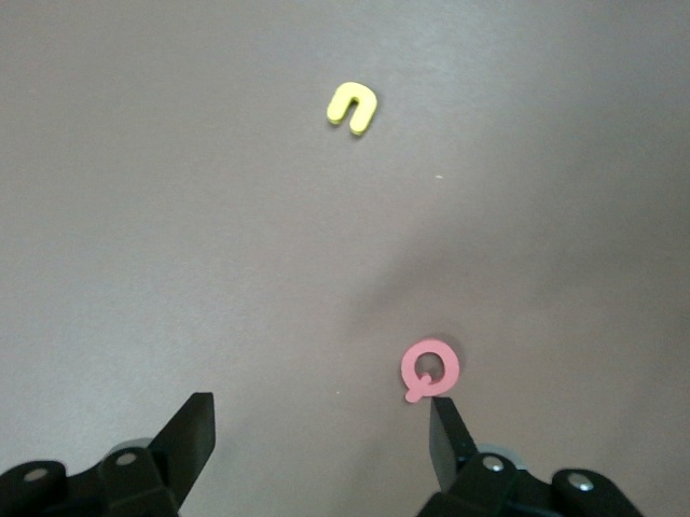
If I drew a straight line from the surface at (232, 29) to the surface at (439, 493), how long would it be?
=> That's roughly 25.3 cm.
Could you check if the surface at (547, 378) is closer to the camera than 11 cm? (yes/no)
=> No.
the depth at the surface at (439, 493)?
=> Estimated at 9.0 cm.
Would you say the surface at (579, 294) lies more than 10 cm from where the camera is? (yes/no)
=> Yes.
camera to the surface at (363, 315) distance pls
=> 24.3 cm, roughly.
